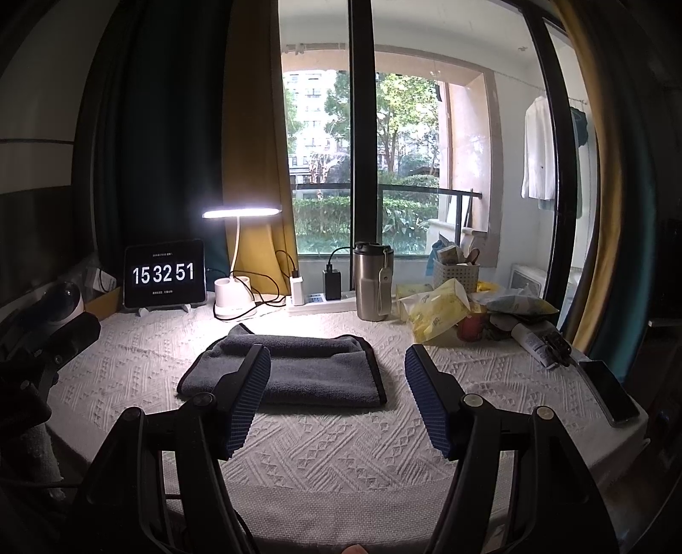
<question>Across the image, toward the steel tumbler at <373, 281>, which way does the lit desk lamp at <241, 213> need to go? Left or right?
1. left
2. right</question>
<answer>2</answer>
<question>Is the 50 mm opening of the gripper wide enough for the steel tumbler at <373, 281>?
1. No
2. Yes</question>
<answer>1</answer>
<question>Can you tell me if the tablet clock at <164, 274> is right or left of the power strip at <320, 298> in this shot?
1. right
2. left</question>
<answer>2</answer>
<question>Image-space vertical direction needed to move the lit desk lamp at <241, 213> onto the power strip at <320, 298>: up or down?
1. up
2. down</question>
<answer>2</answer>
